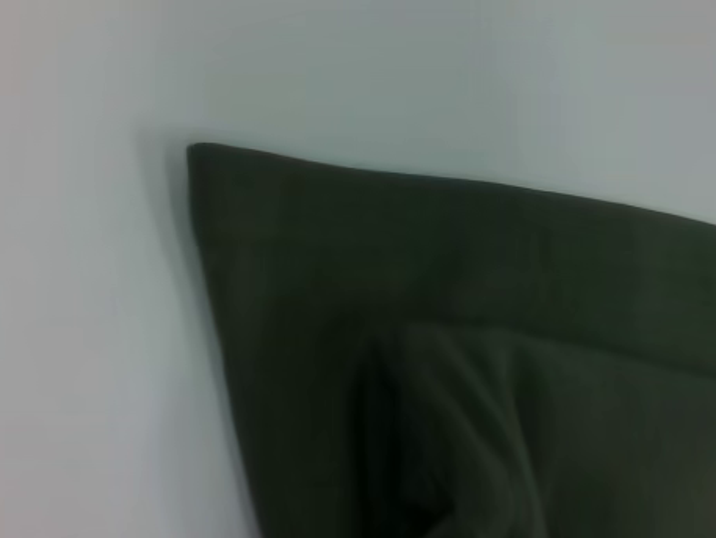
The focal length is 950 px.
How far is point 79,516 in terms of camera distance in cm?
18.1

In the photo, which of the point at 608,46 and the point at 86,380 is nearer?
the point at 86,380

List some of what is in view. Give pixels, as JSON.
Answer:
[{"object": "shirt", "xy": [462, 367]}]

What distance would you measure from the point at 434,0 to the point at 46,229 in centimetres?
14.5

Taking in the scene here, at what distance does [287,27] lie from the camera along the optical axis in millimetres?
247

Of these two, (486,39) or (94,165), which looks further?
(486,39)

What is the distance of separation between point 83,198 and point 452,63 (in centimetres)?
12.6

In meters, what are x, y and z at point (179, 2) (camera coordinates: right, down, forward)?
(-0.043, -0.064, 0.228)

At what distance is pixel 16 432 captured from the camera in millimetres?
177

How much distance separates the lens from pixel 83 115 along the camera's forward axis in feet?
0.67

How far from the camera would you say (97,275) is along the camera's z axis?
0.642 ft

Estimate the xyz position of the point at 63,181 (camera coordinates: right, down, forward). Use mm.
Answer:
(-62, -18, 197)

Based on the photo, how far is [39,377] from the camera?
0.18 m

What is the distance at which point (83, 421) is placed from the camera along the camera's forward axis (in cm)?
18.6

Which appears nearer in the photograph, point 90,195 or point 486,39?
point 90,195

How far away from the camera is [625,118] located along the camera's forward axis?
1.067 feet

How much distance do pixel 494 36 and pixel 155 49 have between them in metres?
0.12

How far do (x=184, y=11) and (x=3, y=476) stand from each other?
0.382ft
